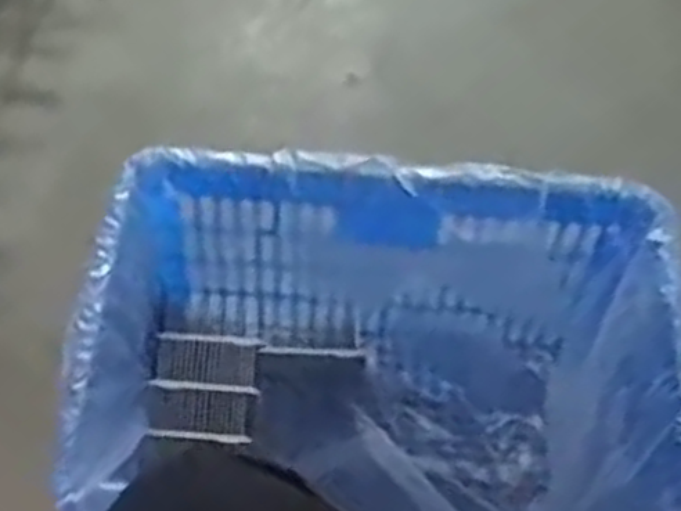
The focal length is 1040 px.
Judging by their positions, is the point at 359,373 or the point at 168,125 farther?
the point at 168,125

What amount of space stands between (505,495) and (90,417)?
0.44 meters

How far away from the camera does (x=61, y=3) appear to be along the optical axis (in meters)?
1.39

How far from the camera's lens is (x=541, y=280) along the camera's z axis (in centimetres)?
100.9

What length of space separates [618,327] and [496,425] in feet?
0.71

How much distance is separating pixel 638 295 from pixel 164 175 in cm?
42.3

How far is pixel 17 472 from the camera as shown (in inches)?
41.64

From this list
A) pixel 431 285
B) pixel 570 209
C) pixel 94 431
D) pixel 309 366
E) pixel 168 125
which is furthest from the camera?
pixel 168 125

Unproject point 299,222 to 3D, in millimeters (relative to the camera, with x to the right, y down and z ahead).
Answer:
(-39, -31, 983)

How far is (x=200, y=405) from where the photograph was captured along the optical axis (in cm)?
100.5

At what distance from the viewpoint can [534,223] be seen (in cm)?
94.9

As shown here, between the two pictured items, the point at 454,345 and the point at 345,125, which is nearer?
the point at 454,345

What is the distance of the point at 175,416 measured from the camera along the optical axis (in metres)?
0.99

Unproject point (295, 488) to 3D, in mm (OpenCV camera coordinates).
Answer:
(-26, 136, 606)

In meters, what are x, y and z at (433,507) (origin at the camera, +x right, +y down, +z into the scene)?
(0.089, 0.241, 0.997)

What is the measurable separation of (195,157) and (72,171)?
1.543 feet

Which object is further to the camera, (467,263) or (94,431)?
(467,263)

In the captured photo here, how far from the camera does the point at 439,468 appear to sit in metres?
1.04

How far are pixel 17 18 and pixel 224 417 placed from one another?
0.66m

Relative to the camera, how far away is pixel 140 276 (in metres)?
0.99

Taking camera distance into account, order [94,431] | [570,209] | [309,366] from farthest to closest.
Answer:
1. [309,366]
2. [570,209]
3. [94,431]

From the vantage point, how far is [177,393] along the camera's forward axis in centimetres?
100.9

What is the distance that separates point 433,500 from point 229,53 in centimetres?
64.8
